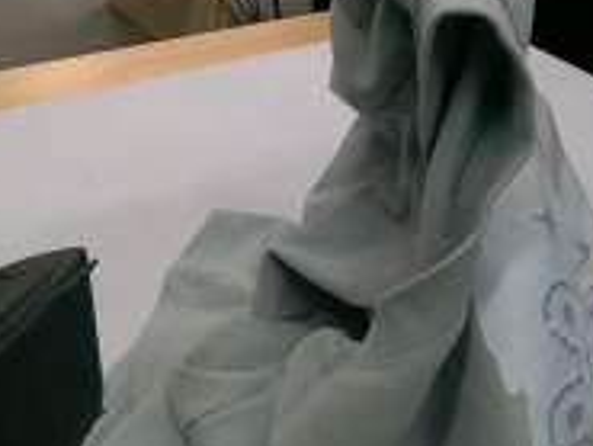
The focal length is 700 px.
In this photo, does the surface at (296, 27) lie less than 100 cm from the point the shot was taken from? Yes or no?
yes

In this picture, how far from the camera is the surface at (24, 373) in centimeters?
about 7.6 cm

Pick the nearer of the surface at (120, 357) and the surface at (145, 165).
the surface at (120, 357)

